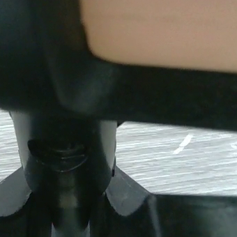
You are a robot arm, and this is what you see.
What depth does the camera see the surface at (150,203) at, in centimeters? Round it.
4cm
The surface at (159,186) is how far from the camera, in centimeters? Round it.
24cm
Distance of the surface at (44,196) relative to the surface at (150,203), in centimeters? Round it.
5cm
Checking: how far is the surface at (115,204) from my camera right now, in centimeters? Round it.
7cm
